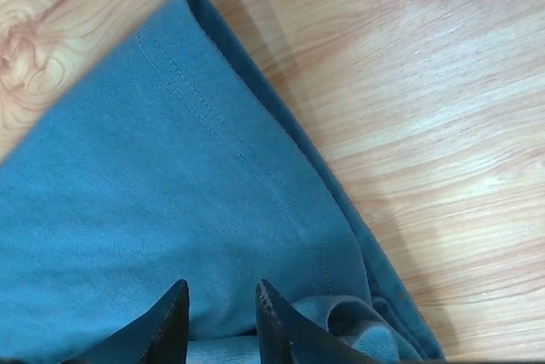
Operator check: the cloth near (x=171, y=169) left or right of TCP? Reply in plain English.

Left.

Is the cloth beyond where the jaws end up after a 1 inch advance along their pointing direction?

yes

